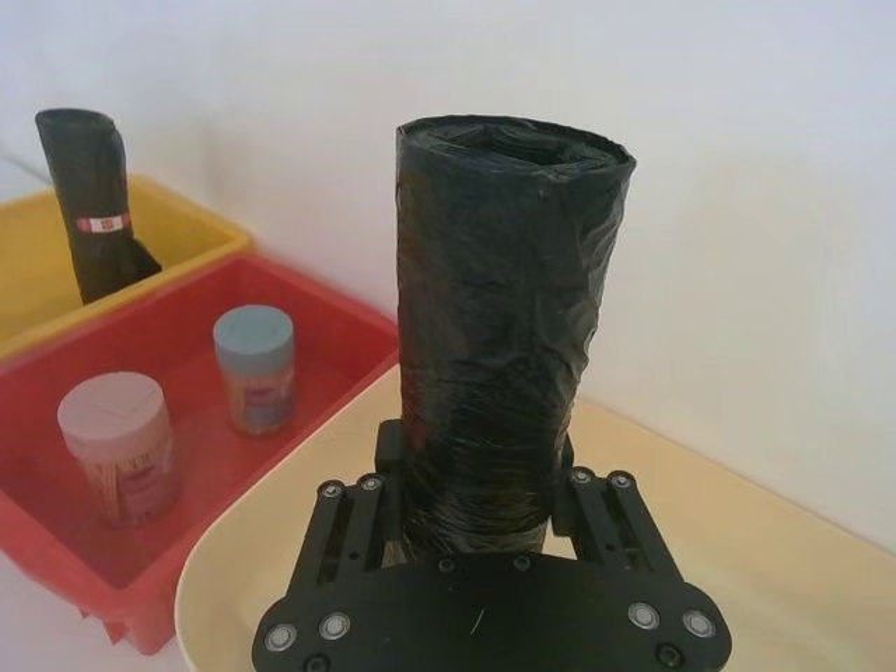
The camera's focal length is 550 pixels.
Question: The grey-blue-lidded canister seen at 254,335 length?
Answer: It's about 9.0 cm long.

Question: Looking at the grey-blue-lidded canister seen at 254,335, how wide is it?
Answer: Around 4.3 cm, I'd say.

